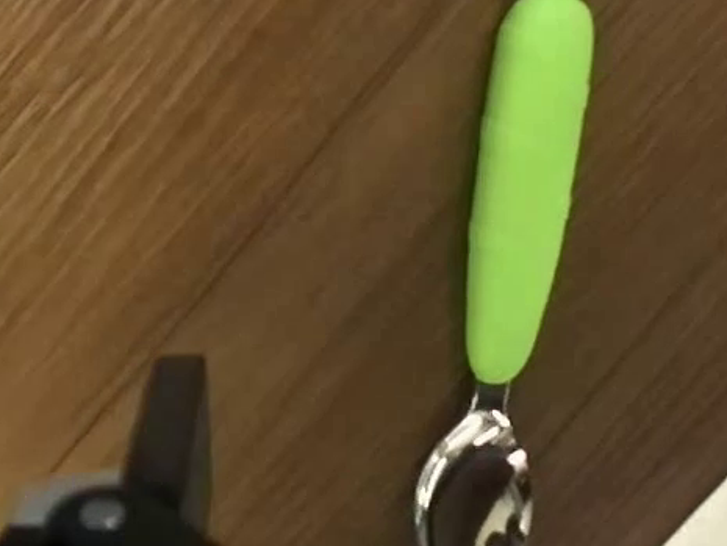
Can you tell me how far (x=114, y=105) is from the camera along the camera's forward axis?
0.23 metres

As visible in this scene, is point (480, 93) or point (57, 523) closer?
point (57, 523)

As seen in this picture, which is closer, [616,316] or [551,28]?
[551,28]

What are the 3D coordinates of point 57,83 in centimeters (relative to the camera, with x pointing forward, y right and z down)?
(23.1, -6.2, -3.8)

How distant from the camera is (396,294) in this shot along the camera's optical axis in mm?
264

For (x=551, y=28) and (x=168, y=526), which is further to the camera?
(x=551, y=28)

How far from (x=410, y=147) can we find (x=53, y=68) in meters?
0.08

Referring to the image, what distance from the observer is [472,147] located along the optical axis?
10.11 inches

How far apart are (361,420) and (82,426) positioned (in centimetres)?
6.5

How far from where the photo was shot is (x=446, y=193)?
259mm

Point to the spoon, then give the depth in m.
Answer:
[526, 199], 0.251 m

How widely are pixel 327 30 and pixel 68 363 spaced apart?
9.2 cm

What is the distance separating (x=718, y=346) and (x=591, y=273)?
0.134ft

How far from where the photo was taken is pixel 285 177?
0.25 metres

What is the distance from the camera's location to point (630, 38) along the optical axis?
25.7cm

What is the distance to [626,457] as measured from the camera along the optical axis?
292mm

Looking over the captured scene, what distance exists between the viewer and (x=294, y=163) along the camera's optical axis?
0.25 metres

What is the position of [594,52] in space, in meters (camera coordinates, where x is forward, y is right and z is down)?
(0.255, 0.051, -0.049)
